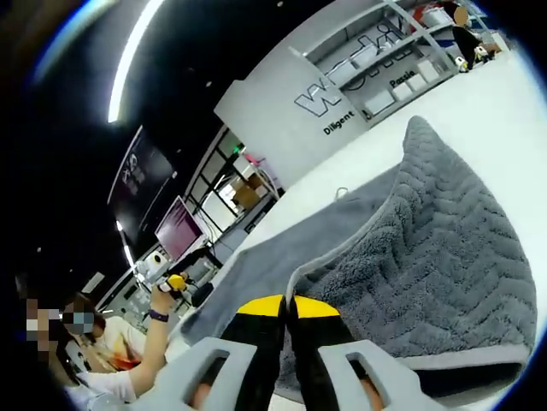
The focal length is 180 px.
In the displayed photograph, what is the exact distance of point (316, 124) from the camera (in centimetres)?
243.4

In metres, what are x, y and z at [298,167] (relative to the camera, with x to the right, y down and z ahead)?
(0.217, -0.731, 2.811)

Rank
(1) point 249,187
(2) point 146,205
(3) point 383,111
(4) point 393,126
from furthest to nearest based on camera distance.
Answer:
(1) point 249,187
(3) point 383,111
(2) point 146,205
(4) point 393,126

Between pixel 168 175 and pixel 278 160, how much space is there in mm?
2256

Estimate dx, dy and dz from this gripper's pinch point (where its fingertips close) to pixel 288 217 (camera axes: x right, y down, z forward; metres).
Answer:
(0.000, -0.044, 0.450)

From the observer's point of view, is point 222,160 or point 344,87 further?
point 222,160

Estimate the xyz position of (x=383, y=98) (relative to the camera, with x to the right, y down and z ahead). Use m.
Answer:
(1.217, -1.430, 1.666)

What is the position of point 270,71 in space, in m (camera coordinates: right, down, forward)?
(-0.225, -2.194, 2.166)

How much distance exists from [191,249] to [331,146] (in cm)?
237.6

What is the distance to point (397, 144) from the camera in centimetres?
37.3

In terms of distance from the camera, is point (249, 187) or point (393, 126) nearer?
point (393, 126)

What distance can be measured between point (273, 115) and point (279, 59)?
3.170 feet

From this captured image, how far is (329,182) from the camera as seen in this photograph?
1.817 ft

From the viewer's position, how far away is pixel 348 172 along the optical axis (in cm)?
50.1

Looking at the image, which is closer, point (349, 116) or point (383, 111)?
point (383, 111)

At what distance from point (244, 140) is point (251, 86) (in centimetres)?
93.8

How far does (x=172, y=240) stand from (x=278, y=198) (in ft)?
7.14

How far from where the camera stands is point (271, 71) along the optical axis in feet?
7.09

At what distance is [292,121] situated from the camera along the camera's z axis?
8.201 feet

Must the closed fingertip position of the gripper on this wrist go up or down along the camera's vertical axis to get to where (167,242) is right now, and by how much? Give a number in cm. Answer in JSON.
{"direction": "down", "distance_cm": 12.7}

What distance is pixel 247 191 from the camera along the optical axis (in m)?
3.42

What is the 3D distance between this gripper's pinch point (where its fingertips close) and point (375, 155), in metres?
0.44

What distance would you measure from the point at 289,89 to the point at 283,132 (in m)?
0.70

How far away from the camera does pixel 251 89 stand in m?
2.37

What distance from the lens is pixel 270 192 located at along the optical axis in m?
3.01

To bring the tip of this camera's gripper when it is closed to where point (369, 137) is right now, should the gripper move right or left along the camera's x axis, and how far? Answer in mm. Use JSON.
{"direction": "right", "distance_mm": 368}

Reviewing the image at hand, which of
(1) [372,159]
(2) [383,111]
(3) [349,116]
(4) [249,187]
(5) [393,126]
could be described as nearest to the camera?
(1) [372,159]
